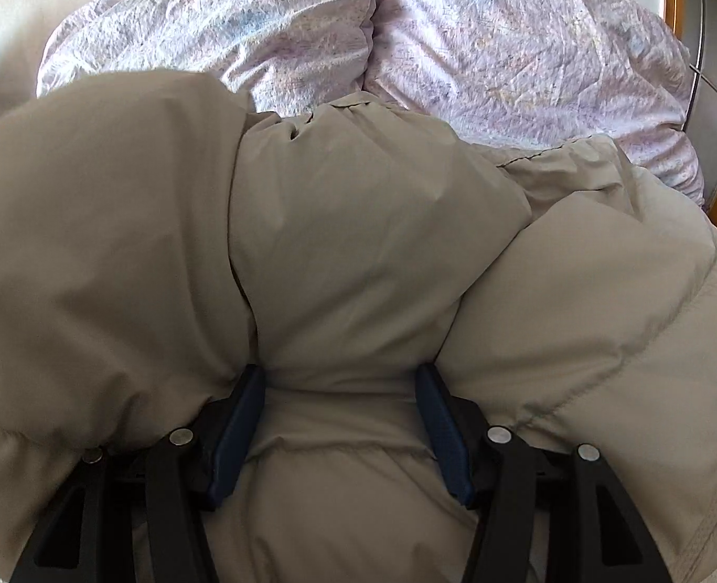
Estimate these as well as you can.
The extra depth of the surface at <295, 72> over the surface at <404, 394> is 163 mm.
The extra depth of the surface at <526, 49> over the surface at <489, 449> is 179 mm.
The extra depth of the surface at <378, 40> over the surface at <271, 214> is 212 mm.
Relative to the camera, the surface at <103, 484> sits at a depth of 47 mm.
